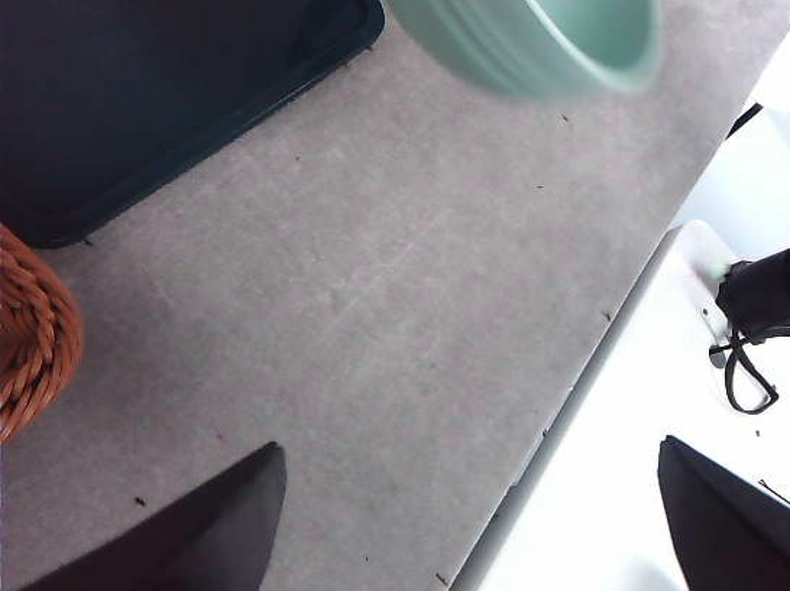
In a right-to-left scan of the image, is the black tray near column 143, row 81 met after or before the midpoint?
after
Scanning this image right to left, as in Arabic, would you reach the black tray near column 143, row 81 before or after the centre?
after
